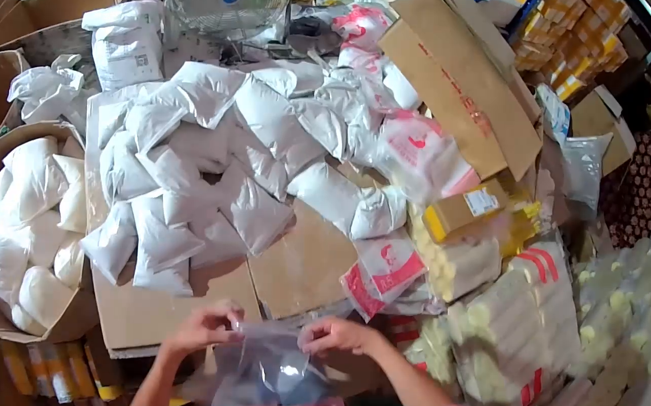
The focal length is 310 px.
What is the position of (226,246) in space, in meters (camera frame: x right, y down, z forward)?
(-0.262, 0.120, 0.797)

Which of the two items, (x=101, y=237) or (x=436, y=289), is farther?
(x=436, y=289)

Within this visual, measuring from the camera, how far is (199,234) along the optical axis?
0.76m

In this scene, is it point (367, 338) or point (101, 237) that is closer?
point (367, 338)

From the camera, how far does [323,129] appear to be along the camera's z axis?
0.90 meters

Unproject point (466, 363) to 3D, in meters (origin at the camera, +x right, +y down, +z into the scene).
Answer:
(0.537, 0.586, 0.948)

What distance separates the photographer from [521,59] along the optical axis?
4.903ft

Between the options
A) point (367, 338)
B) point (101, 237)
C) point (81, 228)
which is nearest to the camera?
point (367, 338)

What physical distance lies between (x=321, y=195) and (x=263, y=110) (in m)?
0.30

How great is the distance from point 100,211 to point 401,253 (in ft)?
3.10

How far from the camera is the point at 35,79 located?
777 millimetres

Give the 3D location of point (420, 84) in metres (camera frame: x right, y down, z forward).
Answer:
(0.335, -0.393, 0.976)

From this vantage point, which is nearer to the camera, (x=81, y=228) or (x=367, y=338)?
(x=367, y=338)

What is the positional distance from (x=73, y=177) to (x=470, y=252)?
1339 millimetres

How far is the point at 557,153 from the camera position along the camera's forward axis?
164.6 cm

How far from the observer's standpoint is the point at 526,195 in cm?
120.2

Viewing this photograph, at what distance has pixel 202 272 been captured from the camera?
772 millimetres

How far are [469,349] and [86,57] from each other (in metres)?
2.20

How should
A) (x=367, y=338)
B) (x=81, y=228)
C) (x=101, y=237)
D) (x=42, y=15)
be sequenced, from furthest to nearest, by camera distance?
(x=42, y=15) → (x=81, y=228) → (x=101, y=237) → (x=367, y=338)

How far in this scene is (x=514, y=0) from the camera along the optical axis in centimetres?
122.0

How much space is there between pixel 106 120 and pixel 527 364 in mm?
1651

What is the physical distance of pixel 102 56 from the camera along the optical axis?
812 mm

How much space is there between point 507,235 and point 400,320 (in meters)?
0.61
